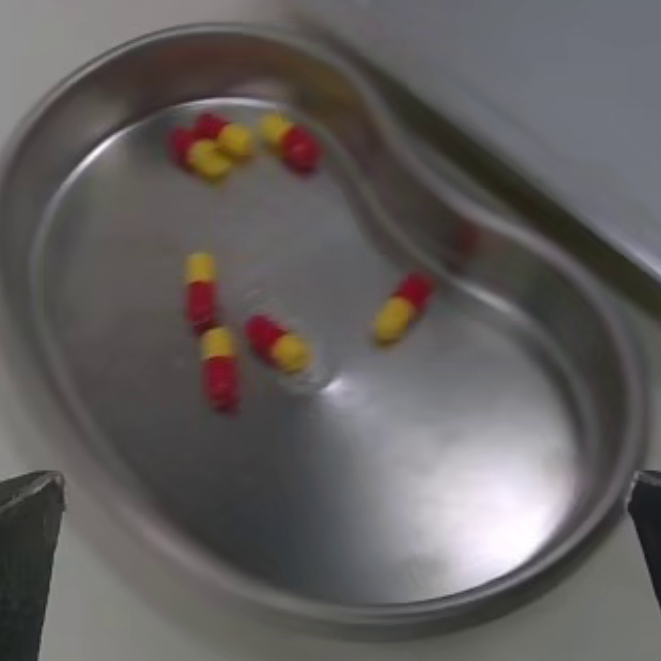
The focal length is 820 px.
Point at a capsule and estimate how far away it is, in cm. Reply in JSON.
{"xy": [278, 347], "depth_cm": 20.5}
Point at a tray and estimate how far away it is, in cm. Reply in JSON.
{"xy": [403, 487], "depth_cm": 19.0}
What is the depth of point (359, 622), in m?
0.152
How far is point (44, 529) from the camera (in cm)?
9.5
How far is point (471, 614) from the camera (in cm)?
15.6
